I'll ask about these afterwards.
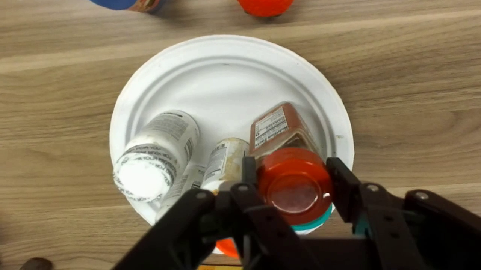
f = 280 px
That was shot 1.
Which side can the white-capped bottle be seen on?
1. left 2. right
1
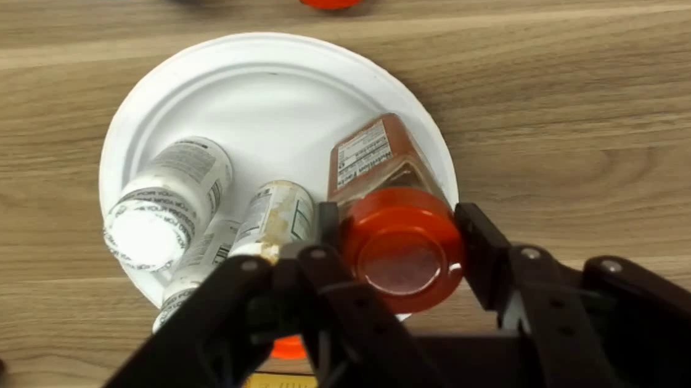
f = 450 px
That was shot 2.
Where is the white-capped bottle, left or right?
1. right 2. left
2
